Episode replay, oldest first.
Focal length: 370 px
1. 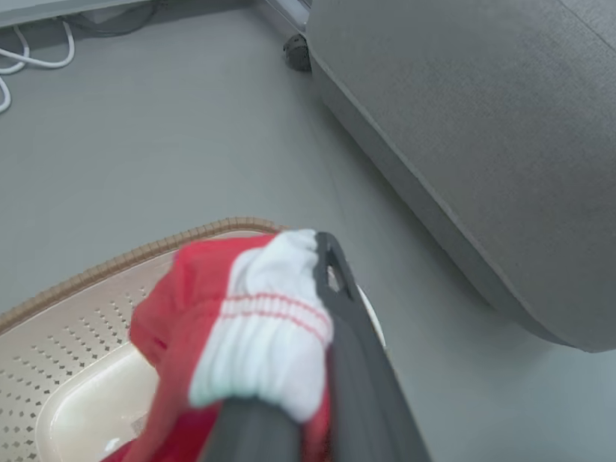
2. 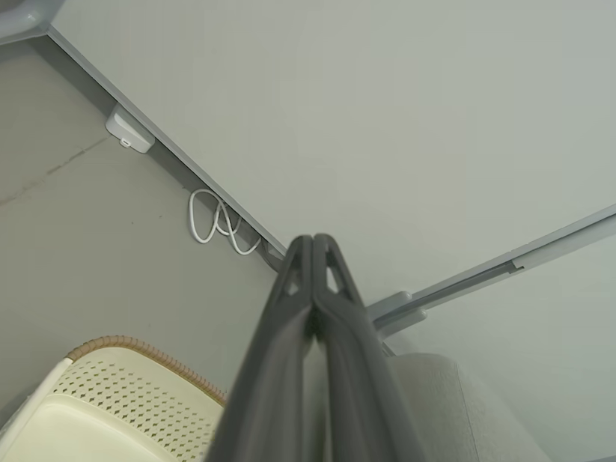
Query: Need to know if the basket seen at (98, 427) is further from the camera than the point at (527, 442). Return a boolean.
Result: false
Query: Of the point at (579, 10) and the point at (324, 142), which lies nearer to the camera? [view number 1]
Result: It's the point at (579, 10).
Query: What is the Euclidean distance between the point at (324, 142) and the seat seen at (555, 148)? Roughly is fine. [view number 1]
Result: It comes to 360 mm.
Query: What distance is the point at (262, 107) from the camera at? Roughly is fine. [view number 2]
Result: That's 686 mm.
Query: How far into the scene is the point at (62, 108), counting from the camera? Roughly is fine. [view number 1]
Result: 515 mm from the camera.
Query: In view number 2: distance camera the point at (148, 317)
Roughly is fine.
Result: The camera is 614 mm from the point at (148, 317).
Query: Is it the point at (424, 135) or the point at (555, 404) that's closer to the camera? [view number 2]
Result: The point at (424, 135) is in front.
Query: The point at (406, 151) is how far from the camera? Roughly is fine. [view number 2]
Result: Somewhere near 703 mm.
